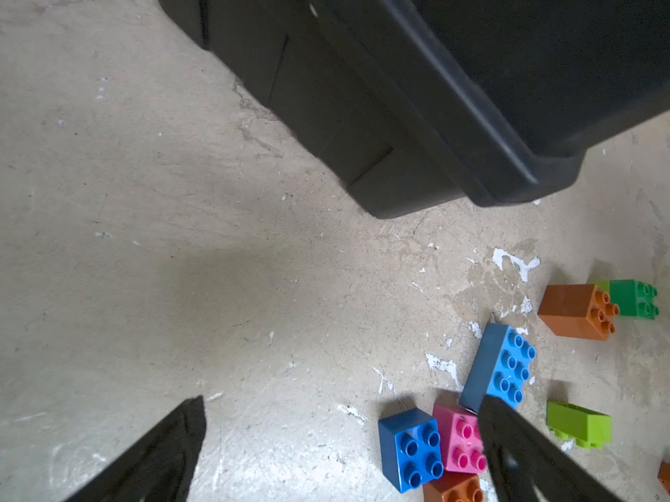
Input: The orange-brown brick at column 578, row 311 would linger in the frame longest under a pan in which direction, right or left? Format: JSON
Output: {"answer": "right"}
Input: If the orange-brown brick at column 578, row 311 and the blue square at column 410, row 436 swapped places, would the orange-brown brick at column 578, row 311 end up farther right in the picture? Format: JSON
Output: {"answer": "no"}
